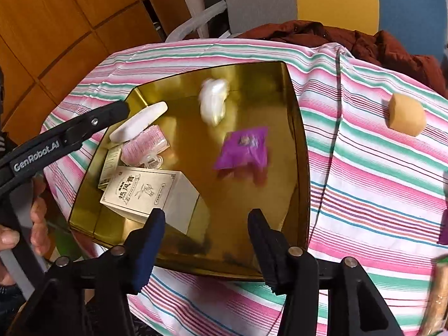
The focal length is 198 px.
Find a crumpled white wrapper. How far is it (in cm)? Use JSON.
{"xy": [215, 100], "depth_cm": 26.5}
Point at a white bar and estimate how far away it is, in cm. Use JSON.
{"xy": [139, 124], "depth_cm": 28.6}
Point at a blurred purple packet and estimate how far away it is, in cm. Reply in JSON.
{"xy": [243, 148], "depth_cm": 22.9}
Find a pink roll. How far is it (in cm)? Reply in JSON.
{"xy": [146, 143], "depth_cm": 26.6}
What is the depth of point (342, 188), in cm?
18.1
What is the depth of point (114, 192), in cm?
20.2
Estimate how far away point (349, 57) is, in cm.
28.7
